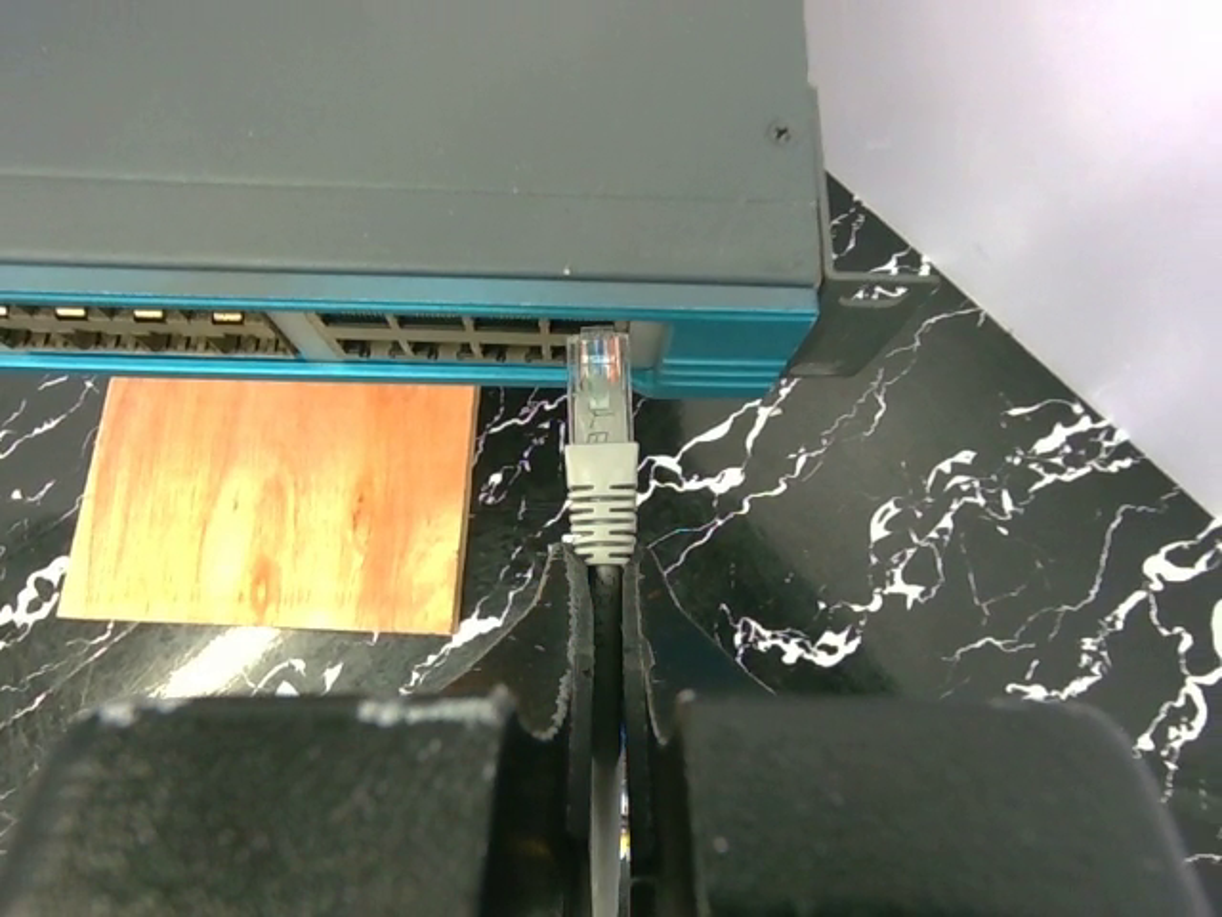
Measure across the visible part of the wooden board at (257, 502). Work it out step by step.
True span ≈ 22.4 cm
Endpoints: (85, 495), (467, 511)
Span in the image = sqrt((467 - 85)^2 + (511 - 495)^2) = 382 px
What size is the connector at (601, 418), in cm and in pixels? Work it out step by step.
True span ≈ 4.1 cm
Endpoints: (601, 329), (601, 564)
Span in the image = 564 - 329 = 235 px
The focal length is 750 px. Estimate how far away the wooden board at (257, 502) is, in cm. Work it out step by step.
Distance from the camera = focal length * true span / span in the image = 750 * 22.4 / 382 = 44.0 cm
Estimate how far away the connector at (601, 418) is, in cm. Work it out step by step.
Distance from the camera = focal length * true span / span in the image = 750 * 4.1 / 235 = 13.1 cm
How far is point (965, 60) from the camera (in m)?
0.34
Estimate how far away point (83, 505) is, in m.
0.42
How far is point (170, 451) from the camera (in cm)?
42.9
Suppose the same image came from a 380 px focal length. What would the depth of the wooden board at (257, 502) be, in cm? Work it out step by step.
Distance from the camera = focal length * true span / span in the image = 380 * 22.4 / 382 = 22.3 cm
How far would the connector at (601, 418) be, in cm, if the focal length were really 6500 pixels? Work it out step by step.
Distance from the camera = focal length * true span / span in the image = 6500 * 4.1 / 235 = 113.4 cm
